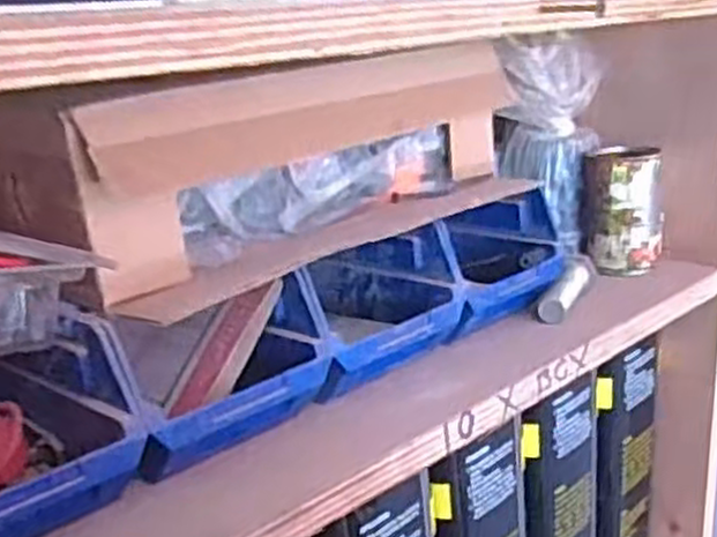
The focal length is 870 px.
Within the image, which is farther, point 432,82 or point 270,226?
point 432,82

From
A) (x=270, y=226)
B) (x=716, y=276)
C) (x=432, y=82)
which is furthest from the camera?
(x=716, y=276)

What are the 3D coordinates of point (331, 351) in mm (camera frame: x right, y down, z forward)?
(-12, 42, 432)

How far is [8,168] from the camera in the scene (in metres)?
0.429

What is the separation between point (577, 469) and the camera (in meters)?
0.601

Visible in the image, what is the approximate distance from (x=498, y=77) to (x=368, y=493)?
0.934 ft

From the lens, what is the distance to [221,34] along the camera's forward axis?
1.044 feet

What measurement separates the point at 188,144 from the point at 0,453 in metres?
0.159

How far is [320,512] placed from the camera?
37.7 cm

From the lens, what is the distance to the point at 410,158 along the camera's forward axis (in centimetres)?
53.6

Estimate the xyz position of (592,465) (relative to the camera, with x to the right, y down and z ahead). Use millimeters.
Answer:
(173, 146, 617)

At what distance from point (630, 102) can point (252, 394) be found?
387mm

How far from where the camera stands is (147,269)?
40.9 centimetres

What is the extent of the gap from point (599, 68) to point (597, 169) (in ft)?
0.234

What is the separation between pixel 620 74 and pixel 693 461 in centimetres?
31.2

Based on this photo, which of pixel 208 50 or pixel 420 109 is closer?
pixel 208 50

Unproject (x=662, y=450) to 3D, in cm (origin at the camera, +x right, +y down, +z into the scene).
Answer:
(25.7, 15.3, 69.9)

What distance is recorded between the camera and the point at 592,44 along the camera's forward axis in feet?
2.090

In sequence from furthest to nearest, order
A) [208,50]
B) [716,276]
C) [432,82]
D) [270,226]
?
[716,276] > [432,82] > [270,226] > [208,50]

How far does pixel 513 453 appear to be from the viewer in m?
0.540

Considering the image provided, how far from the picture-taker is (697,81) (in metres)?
0.602

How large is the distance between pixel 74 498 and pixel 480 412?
199 millimetres
